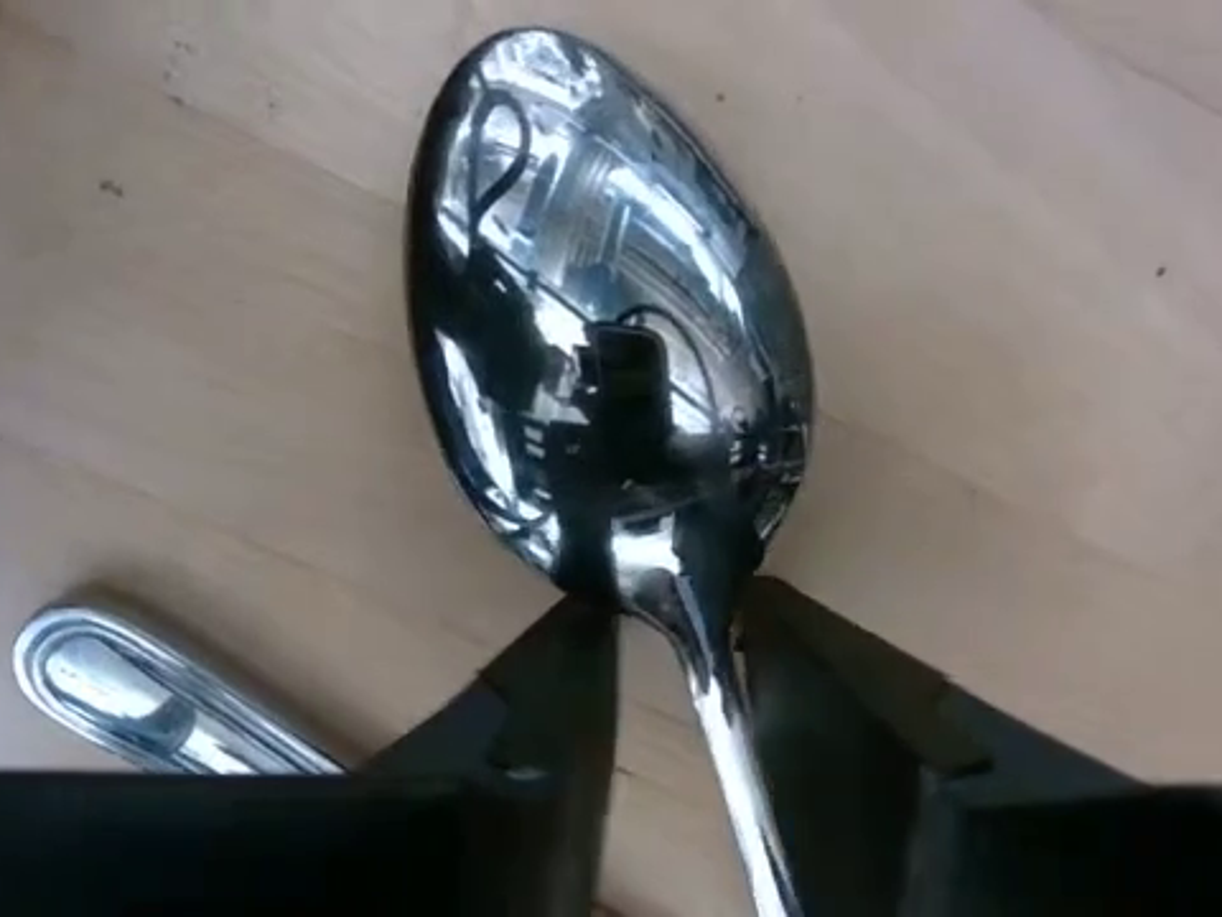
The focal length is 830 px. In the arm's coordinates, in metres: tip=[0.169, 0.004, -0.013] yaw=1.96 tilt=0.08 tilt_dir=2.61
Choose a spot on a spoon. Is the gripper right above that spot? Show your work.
Spoon: pixel (612, 342)
Spot straight below the gripper: (654, 611)
Gap right in the picture ≈ -0.006 m
Gap up in the picture ≈ 0.037 m
Picture right, in the arm's axes = (cos(yaw), sin(yaw)) = (cos(1.96), sin(1.96)) = (-0.379, 0.925)
Picture up, in the arm's axes = (-sin(yaw), cos(yaw)) = (-0.925, -0.379)
Move = gap right × picture right + gap up × picture up = -0.006 × (-0.379, 0.925) + 0.037 × (-0.925, -0.379) = (-0.032, -0.020) m
Goal = tip + move = (0.169, 0.004) + (-0.032, -0.020) = (0.137, -0.016) m
Length of the move = √((-0.032)² + (-0.020)²) = 0.038 m
Lined up (within 0.02 m)? 0.038 ≥ 0.02, so no
